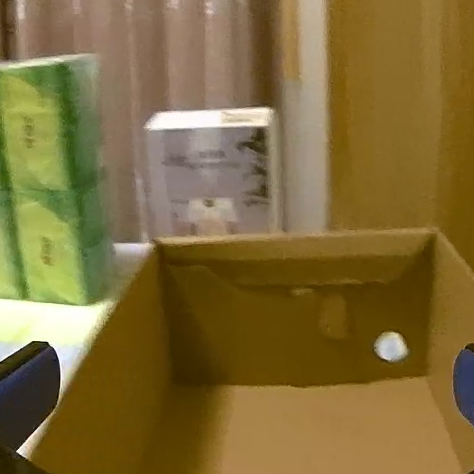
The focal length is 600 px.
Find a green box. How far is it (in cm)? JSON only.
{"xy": [50, 116], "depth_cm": 56.8}
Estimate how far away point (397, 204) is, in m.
0.801
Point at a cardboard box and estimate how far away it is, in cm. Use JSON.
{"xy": [211, 164], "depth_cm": 63.4}
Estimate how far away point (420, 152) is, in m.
0.782
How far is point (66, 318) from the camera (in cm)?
59.9
